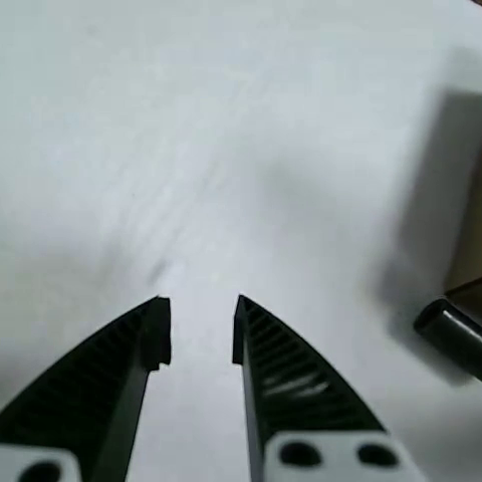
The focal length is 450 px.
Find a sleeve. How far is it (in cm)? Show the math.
Pixel: (464, 342)
Edge pixels: (451, 360), (478, 325)
Apparent span = √((478 − 451)² + (360 − 325)²) = 44 px
True span ≈ 1.8 cm
Distance = focal length × true span / apparent span = 450 × 1.8 / 44 = 18.4 cm
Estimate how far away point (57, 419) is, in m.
0.083
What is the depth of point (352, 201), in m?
0.218
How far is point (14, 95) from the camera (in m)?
0.204
